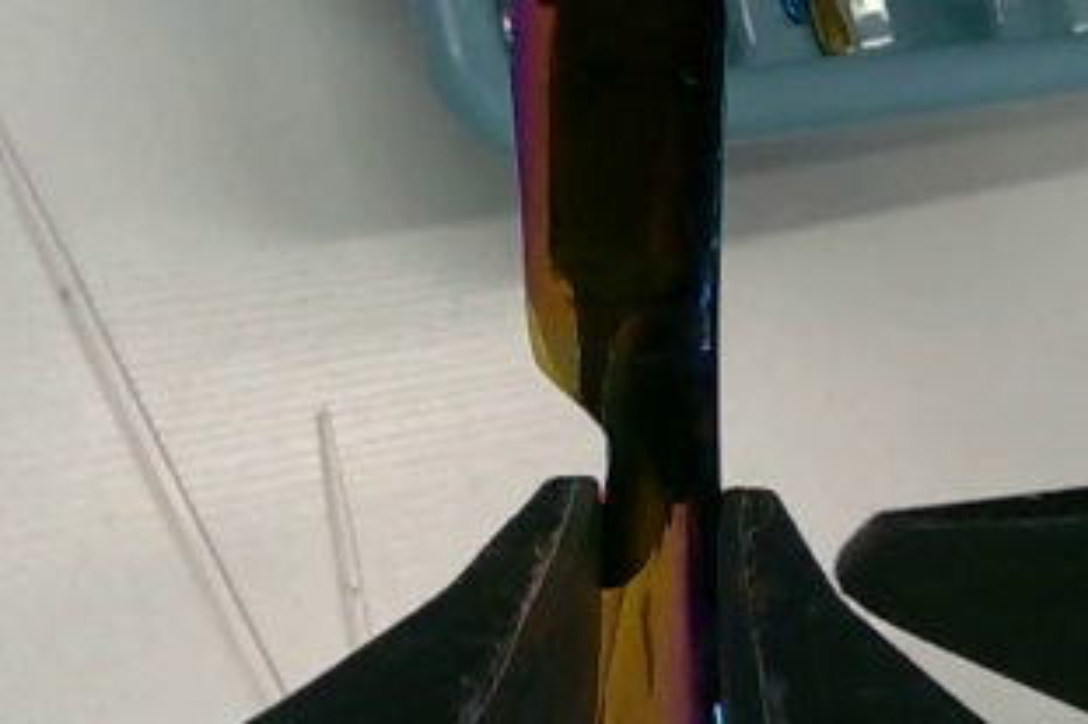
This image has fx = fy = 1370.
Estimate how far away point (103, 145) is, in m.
0.36
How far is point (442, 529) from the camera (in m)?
0.40
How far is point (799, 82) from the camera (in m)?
0.38
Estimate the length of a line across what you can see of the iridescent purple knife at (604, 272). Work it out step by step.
True size ≈ 1.8 cm
Endpoints: (525, 273), (713, 272)
Apparent size = √((713 - 525)² + (273 - 272)²) = 188 px
